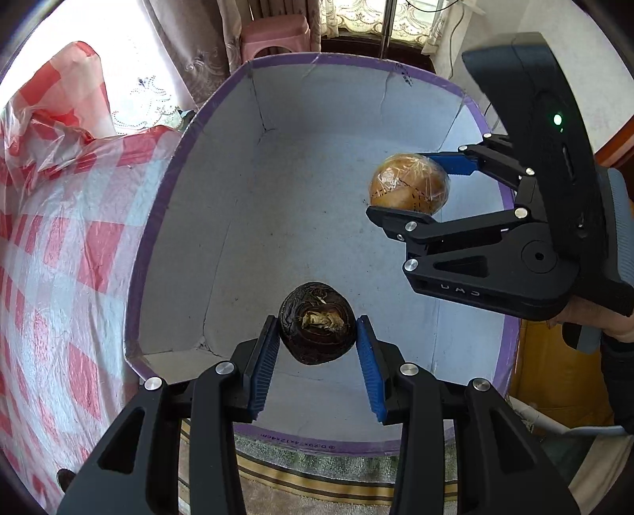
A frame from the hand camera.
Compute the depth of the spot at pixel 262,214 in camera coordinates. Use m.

0.262 m.

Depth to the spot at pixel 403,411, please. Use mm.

Roughly 61 mm from the viewpoint.

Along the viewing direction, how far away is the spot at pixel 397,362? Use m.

About 0.082 m from the camera.

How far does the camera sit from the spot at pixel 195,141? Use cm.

The depth is 17.0 cm.

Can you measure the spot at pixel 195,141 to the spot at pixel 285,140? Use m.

Close to 0.145 m.

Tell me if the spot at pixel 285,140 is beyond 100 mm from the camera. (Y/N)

Y

